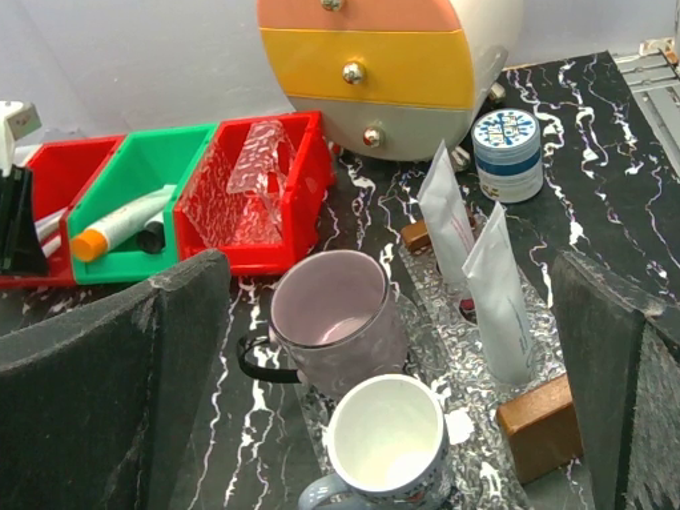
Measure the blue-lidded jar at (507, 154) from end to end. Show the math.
Actual size ≈ 9.0 cm
Edge pixels: (504, 109), (511, 202)
Size in pixels = √((511 - 504)² + (202 - 109)²) = 93 px
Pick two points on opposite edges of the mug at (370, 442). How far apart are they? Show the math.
Actual size ≈ 7.2 cm
Edge pixels: (324, 442), (447, 442)
Size in pixels = 447 - 324 = 123 px
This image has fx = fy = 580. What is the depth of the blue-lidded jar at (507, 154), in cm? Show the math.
Distance = focal length · actual size / size in pixels = 580 · 9.0 / 93 = 56.1 cm
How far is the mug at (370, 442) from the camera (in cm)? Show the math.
Distance = focal length · actual size / size in pixels = 580 · 7.2 / 123 = 34.0 cm
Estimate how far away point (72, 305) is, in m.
0.593
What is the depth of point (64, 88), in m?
0.772
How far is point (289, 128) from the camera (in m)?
0.622
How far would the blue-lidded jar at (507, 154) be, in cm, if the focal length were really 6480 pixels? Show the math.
Distance = focal length · actual size / size in pixels = 6480 · 9.0 / 93 = 627.1 cm
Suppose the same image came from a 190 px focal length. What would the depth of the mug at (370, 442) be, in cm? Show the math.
Distance = focal length · actual size / size in pixels = 190 · 7.2 / 123 = 11.1 cm
